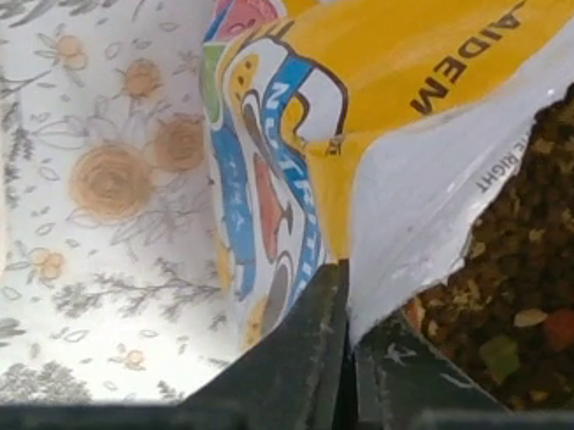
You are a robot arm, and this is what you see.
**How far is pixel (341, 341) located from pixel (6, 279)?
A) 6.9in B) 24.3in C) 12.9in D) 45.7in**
C

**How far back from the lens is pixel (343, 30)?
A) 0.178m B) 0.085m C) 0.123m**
A

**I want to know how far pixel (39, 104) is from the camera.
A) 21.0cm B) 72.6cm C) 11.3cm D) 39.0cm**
D

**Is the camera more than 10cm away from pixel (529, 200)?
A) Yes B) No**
A

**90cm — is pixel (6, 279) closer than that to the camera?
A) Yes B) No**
A

